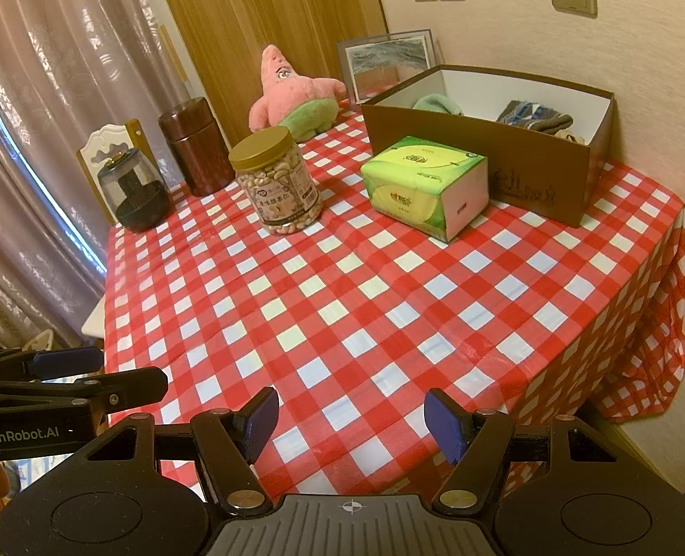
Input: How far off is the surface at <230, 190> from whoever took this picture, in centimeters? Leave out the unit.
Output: 69.1
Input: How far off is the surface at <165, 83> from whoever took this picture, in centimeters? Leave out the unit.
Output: 131.2
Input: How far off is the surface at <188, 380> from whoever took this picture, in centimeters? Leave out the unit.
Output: 38.1
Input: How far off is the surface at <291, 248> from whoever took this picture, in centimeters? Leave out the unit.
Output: 50.7
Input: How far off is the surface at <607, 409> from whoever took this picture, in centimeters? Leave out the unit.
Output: 70.0
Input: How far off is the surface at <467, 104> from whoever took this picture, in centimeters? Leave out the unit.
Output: 62.9
